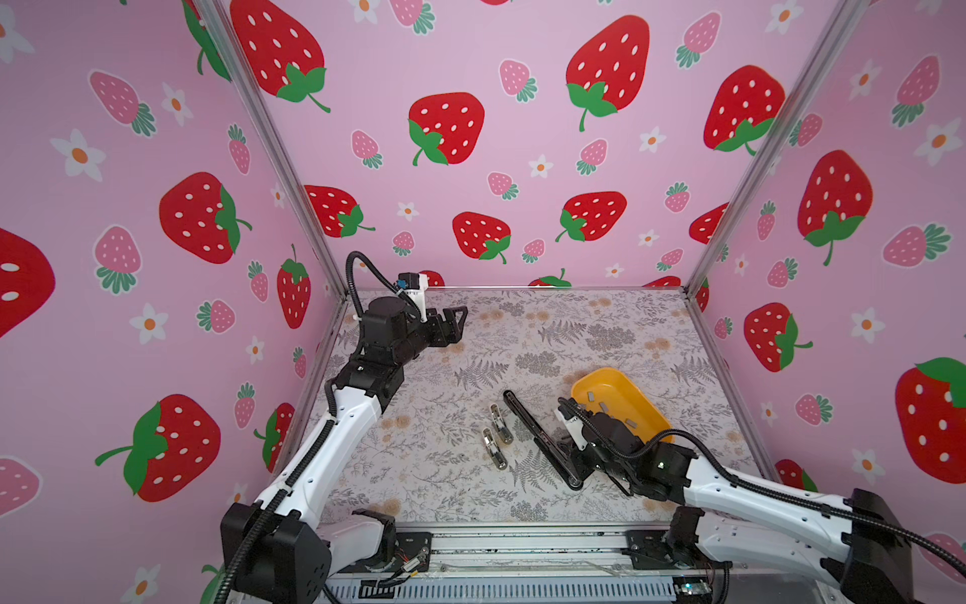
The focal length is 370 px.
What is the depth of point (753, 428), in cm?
98.2
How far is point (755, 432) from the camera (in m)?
0.97
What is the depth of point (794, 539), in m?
0.52
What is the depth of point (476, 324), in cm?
114.9
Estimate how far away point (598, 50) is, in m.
0.76
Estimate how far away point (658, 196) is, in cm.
102.7
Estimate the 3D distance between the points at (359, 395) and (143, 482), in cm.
38.7
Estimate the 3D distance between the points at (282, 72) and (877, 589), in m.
1.28
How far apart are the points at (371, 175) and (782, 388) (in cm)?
115.1
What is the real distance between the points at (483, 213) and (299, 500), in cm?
84.5
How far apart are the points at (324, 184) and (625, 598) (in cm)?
118.1
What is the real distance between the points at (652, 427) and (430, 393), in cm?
57.3
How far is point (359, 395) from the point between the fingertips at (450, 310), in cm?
29.8
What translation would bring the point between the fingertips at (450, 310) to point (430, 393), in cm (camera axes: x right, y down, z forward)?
-8.2, 21.6, 22.2
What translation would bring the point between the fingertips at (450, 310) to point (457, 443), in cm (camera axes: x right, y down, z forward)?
0.0, 32.2, 13.1
